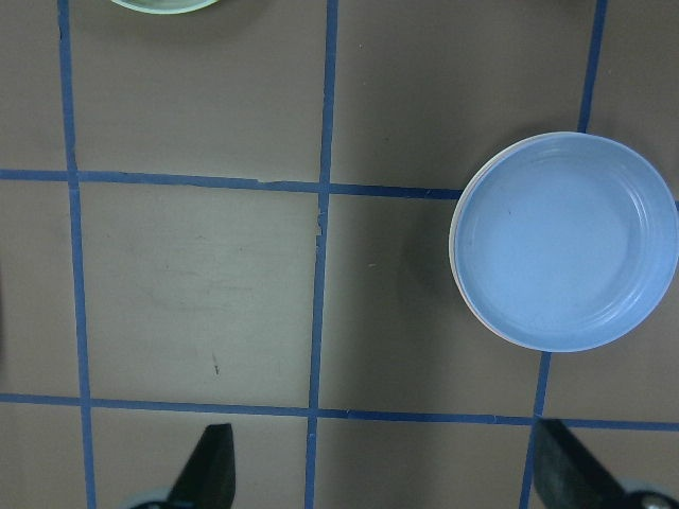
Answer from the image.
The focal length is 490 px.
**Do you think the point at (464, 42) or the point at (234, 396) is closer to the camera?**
point at (464, 42)

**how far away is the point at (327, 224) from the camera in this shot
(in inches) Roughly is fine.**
19

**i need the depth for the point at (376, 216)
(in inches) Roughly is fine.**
19

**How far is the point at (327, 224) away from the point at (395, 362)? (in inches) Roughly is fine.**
6

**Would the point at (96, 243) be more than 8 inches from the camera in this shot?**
Yes.

